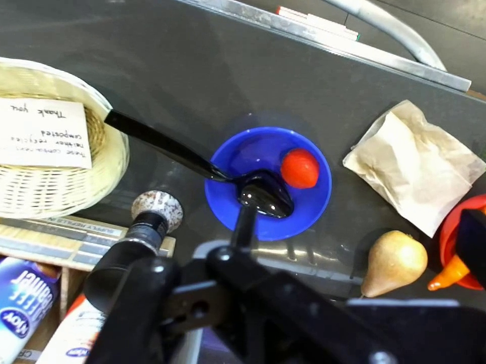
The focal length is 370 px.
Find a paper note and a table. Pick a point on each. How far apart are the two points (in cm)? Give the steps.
Paper note: pixel (28, 132), depth ≈ 39.9 cm
Table: pixel (169, 66), depth ≈ 39.3 cm
Gap in the image plane ≈ 16.9 cm
Depth gap = 39.9 − 39.3 = 0.6 cm
Distance = √(gap in the image plane² + depth gap²) = √(16.9² + 0.6²) = 16.9 cm
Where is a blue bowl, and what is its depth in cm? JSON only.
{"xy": [309, 212], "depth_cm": 43.9}
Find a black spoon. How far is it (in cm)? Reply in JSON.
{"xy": [243, 184], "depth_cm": 42.9}
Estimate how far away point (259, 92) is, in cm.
41.0
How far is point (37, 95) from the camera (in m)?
0.384
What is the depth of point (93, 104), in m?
0.373
